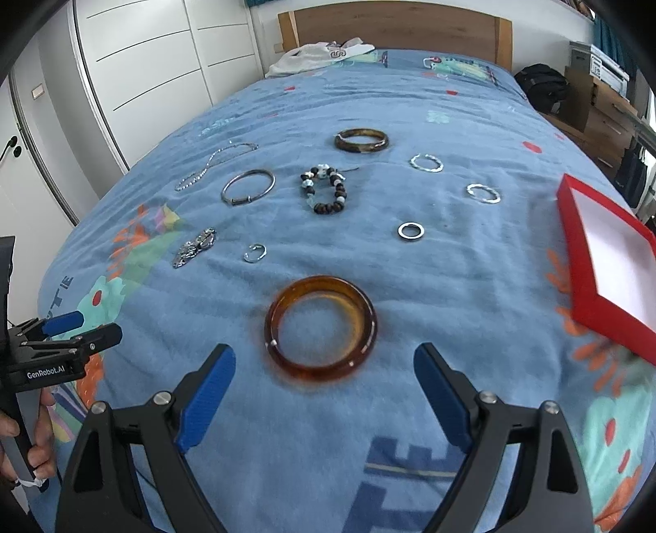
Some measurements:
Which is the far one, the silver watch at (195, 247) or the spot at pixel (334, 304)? That's the silver watch at (195, 247).
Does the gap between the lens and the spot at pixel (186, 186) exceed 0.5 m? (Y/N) N
